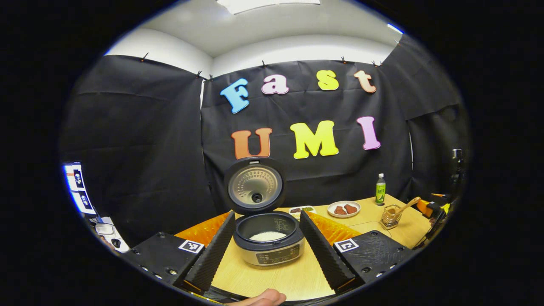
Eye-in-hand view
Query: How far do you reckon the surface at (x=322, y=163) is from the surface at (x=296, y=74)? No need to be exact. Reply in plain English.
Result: Somewhere around 89 centimeters.
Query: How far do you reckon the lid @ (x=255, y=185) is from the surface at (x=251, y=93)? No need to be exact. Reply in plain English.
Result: Somewhere around 92 centimeters.
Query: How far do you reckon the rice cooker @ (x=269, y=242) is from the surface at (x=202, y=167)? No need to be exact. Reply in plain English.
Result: Somewhere around 91 centimeters.
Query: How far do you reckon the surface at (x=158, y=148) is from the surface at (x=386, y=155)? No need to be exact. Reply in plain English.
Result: Somewhere around 172 centimeters.
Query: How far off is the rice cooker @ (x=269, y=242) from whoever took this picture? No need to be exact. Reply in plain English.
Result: Somewhere near 29 centimeters.
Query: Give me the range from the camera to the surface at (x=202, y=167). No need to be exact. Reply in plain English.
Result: The surface at (x=202, y=167) sits about 99 centimeters away.
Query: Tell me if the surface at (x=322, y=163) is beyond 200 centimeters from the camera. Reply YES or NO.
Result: NO.
